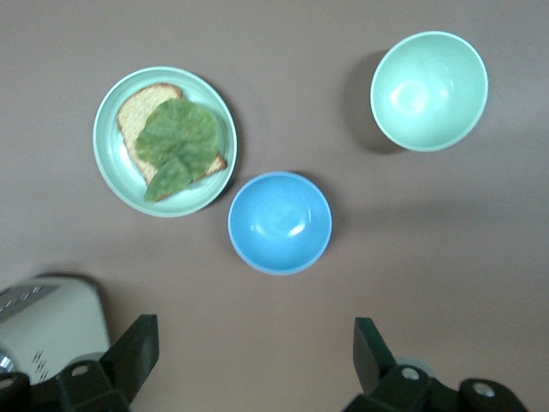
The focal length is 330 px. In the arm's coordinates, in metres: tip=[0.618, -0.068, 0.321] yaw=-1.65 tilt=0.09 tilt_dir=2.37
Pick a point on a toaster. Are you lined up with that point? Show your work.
Toaster: pixel (43, 322)
Going straight down, the gripper lands at: (283, 218)
Gap right in the picture ≈ -0.297 m
Gap up in the picture ≈ -0.110 m
Picture right, in the arm's axes = (cos(yaw), sin(yaw)) = (cos(-1.65), sin(-1.65)) = (-0.079, -0.997)
Picture up, in the arm's axes = (-sin(yaw), cos(yaw)) = (0.997, -0.079)
Move = gap right × picture right + gap up × picture up = -0.297 × (-0.079, -0.997) + (-0.110) × (0.997, -0.079) = (-0.086, 0.305) m
Target = tip + move = (0.618, -0.068) + (-0.086, 0.305) = (0.532, 0.237) m
Length of the move = √((-0.086)² + 0.305²) = 0.317 m
Lined up (within 0.02 m)? 0.317 ≥ 0.02, so no
